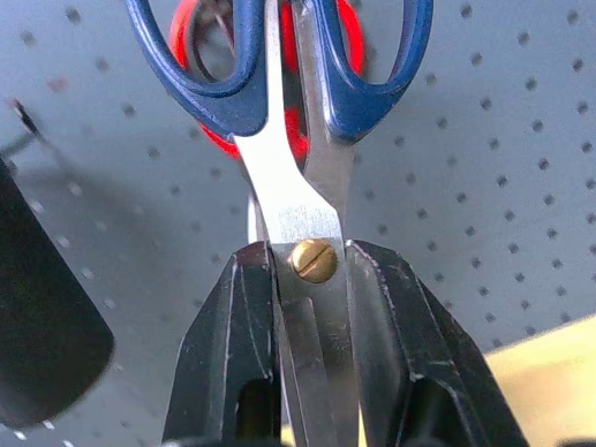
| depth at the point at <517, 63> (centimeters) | 23.3 |
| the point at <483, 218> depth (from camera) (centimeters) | 27.4 |
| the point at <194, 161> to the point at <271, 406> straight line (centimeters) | 18.9 |
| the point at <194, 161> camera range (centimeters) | 23.8 |
